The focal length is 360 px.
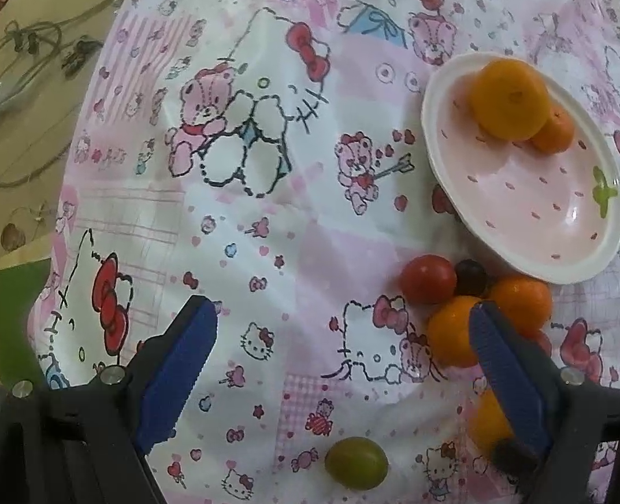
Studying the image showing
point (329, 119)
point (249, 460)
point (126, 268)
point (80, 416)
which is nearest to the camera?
point (80, 416)

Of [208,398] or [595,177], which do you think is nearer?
[208,398]

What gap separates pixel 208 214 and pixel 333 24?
6.82 inches

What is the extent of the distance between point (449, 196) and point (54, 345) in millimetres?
278

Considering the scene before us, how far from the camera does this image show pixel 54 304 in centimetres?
21.3

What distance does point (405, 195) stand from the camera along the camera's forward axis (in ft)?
0.708

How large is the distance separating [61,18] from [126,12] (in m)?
1.085

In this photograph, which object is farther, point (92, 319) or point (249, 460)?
point (92, 319)

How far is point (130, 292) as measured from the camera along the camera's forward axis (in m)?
0.182

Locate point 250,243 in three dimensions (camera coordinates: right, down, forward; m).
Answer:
(-0.032, -0.004, 0.191)

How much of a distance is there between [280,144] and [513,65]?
176mm

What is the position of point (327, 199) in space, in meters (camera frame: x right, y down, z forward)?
(0.010, -0.030, 0.203)

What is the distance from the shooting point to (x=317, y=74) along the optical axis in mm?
218

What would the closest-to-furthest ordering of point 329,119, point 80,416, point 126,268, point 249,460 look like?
1. point 80,416
2. point 249,460
3. point 126,268
4. point 329,119

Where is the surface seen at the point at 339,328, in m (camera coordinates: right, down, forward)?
(0.016, 0.042, 0.193)

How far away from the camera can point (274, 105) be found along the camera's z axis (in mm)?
197

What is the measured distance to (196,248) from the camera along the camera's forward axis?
0.181 metres

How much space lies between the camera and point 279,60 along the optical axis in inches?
7.99

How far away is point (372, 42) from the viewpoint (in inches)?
9.06

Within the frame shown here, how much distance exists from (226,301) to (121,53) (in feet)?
0.735

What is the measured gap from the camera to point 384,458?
16.0cm

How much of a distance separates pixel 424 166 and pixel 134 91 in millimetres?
223

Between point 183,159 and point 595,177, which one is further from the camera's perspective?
point 595,177
